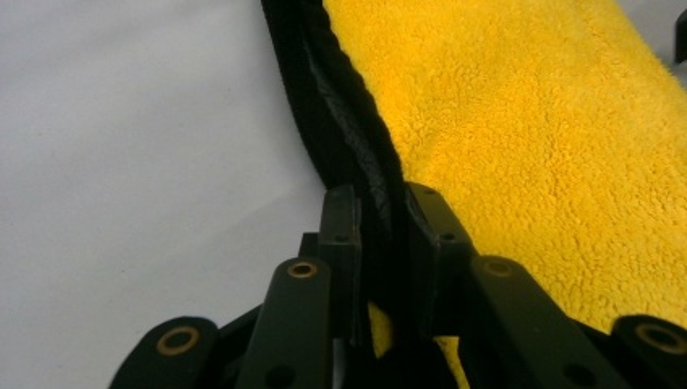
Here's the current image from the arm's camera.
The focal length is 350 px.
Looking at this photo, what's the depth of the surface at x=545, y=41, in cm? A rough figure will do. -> 14 centimetres
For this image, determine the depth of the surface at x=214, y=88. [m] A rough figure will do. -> 0.13 metres
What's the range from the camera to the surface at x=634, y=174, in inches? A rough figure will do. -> 5 inches
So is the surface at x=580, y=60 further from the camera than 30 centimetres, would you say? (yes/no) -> no
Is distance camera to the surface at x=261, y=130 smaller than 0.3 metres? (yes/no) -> yes
